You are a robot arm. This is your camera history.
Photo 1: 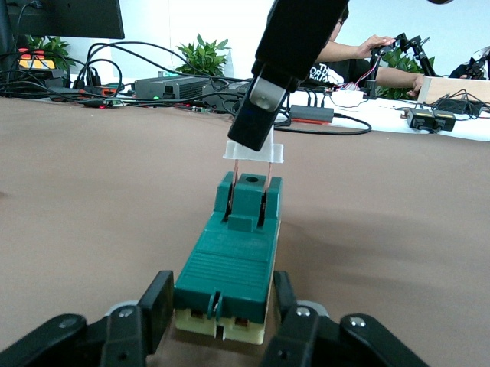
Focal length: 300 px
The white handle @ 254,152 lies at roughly 20.0 centimetres from the camera.
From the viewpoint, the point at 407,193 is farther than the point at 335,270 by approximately 12.2 centimetres.
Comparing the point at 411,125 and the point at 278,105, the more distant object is the point at 411,125.
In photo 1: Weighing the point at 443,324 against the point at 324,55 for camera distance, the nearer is the point at 443,324.
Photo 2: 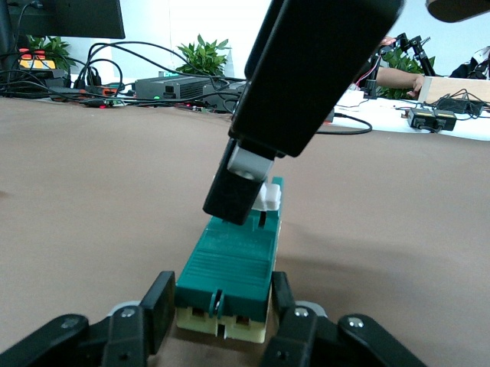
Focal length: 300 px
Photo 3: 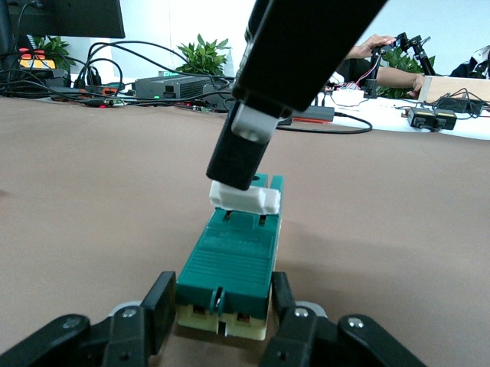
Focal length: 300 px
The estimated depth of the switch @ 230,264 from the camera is 15.2 centimetres.
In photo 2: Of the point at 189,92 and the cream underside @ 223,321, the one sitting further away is the point at 189,92.
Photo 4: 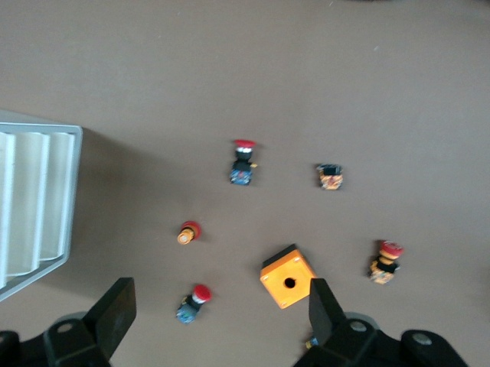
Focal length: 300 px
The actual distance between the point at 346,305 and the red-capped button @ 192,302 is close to 30.5 centimetres.
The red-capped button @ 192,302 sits 58.3 centimetres from the camera.
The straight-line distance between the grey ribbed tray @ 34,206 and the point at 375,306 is 64.9 centimetres.
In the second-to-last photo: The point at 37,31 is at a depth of 79.7 centimetres.
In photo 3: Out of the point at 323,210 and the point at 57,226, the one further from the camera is the point at 323,210.
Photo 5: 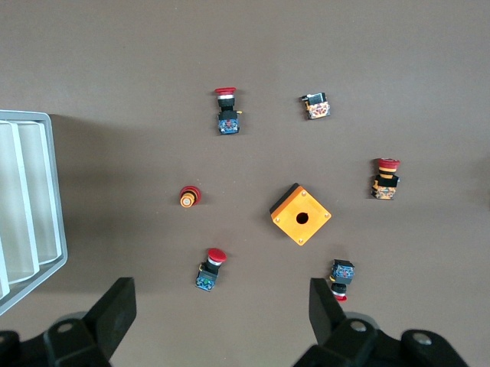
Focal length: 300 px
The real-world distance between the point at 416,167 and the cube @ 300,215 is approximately 25.2 centimetres.
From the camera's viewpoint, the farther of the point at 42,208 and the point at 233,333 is the point at 233,333.
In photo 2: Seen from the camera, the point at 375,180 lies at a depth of 34.9 centimetres.
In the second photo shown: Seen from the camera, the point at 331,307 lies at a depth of 16.8 centimetres.
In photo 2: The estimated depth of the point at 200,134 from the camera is 49.5 centimetres.
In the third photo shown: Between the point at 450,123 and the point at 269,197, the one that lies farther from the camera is the point at 450,123.
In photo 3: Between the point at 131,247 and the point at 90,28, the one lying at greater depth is the point at 90,28.
